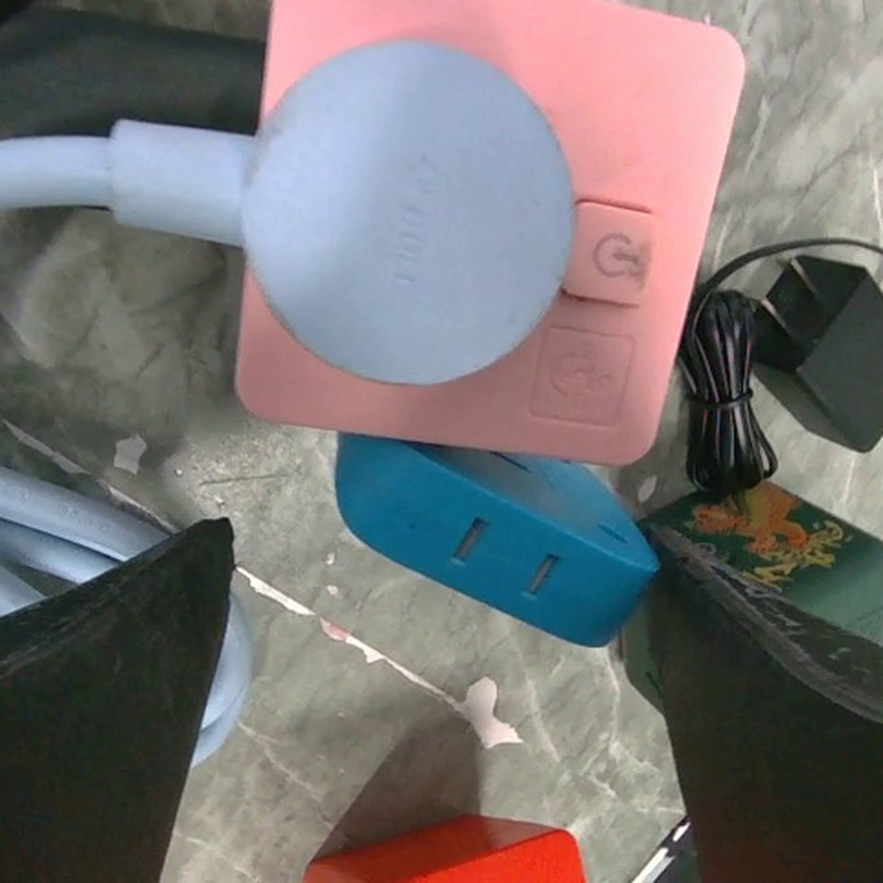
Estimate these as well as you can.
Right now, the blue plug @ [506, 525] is 3.6 centimetres from the gripper tips.
